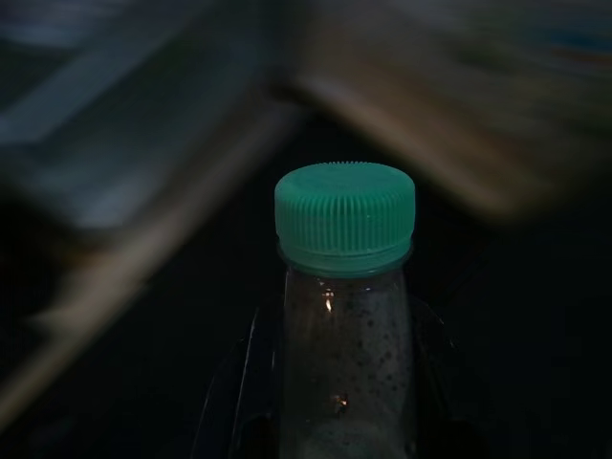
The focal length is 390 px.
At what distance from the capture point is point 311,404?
0.082 metres

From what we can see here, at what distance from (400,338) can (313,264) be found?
0.080 ft

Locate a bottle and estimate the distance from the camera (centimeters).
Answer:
(344, 315), 7.5 centimeters

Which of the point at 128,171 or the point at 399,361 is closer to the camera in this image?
the point at 399,361

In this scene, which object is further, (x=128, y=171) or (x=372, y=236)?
(x=128, y=171)

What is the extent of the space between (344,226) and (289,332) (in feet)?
0.093

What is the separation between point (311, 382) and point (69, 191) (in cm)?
59.2

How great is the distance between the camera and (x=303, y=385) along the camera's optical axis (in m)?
0.082

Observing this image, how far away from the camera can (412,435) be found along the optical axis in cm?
8.0

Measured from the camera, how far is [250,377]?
7.6 centimetres

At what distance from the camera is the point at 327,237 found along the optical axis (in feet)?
0.232

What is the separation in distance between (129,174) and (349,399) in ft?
2.088

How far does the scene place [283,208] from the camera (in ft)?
0.245

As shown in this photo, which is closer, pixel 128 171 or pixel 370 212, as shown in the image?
pixel 370 212

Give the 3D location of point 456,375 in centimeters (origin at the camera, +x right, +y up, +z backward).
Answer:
(2.9, -2.9, -7.4)

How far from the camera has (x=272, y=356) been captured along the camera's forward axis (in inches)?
3.18

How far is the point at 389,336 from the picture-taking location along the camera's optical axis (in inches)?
3.05

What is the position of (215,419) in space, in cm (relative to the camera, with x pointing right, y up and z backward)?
(-1.6, -3.4, -6.7)
